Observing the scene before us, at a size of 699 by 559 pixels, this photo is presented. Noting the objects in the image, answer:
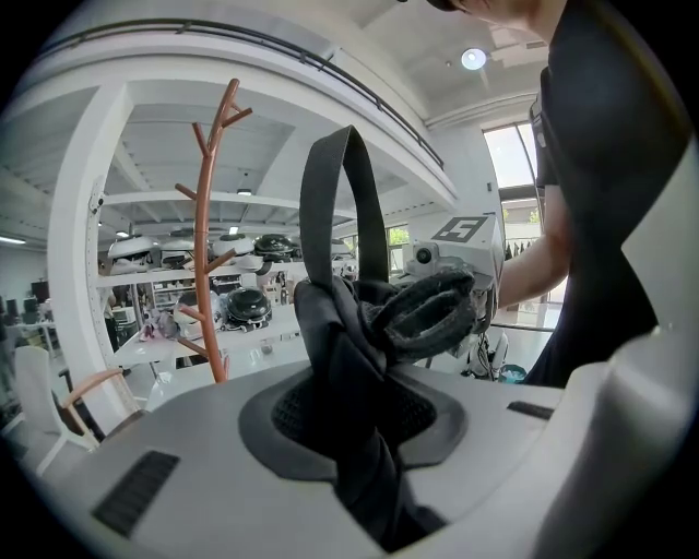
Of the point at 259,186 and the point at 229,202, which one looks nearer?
the point at 229,202

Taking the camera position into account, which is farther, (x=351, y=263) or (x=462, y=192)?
(x=462, y=192)

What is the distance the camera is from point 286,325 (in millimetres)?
1208

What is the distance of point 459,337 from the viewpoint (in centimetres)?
7.3

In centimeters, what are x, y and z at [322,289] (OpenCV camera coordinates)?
(-1.8, 0.7, 10.0)

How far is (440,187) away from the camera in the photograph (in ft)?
10.674

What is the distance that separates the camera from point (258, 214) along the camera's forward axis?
1.296 metres

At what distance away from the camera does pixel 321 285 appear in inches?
3.94

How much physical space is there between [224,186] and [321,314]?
3.711 metres

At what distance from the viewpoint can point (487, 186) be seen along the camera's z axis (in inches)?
133.99

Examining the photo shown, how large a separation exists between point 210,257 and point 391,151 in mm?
2390

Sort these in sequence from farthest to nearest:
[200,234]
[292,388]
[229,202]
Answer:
[229,202]
[200,234]
[292,388]

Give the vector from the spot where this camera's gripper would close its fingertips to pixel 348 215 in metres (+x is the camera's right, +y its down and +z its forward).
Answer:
(-0.030, -0.678, 1.438)

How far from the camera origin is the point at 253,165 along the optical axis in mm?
2071

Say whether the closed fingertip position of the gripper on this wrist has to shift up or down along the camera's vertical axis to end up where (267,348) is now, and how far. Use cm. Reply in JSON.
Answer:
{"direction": "down", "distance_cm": 67.4}

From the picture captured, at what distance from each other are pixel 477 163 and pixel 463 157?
44.5 centimetres

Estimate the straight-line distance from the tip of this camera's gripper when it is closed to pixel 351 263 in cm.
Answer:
145.6

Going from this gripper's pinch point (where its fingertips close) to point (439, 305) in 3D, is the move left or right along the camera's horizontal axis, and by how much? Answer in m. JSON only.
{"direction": "right", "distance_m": 0.039}

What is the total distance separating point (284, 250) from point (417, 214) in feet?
16.548

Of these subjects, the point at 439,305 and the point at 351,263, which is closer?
the point at 439,305

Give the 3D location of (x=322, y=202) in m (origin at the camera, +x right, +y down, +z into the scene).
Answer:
(-0.017, -0.047, 0.095)

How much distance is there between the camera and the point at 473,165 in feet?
11.414

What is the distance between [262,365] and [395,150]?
3063 millimetres

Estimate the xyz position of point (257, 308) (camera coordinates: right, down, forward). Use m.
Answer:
(-0.705, 0.219, 1.129)

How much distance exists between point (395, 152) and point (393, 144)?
0.117 meters

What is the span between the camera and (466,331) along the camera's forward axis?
2.80 inches

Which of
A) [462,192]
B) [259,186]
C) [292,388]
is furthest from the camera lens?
[462,192]
